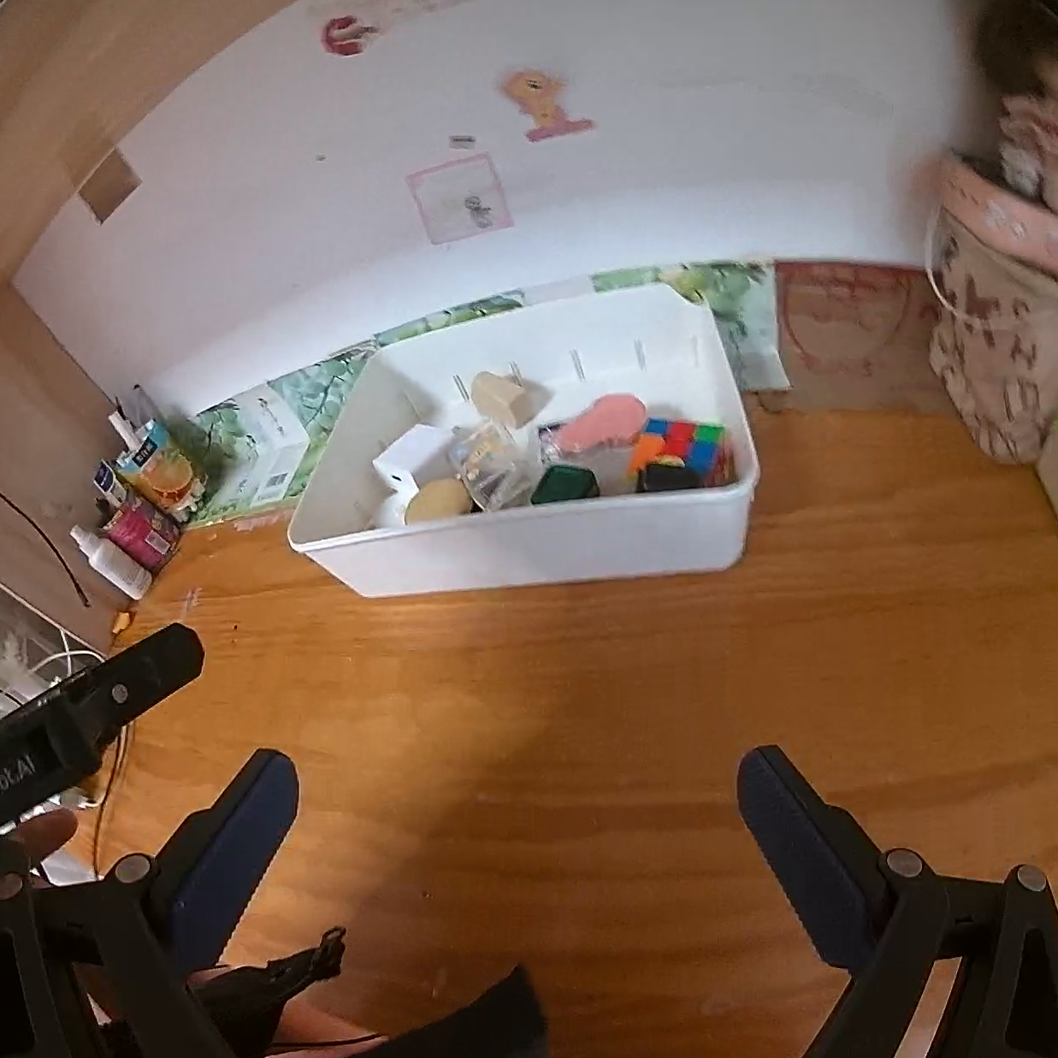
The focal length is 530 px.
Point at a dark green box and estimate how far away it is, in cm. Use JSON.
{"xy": [565, 483], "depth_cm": 36.0}
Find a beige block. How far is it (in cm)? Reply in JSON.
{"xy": [504, 396], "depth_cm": 44.4}
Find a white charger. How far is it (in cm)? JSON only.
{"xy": [410, 462], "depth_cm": 41.8}
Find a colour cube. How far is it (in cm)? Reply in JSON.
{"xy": [683, 440], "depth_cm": 32.6}
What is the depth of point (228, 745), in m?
0.398
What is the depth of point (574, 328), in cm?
43.4
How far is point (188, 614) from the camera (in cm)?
51.4
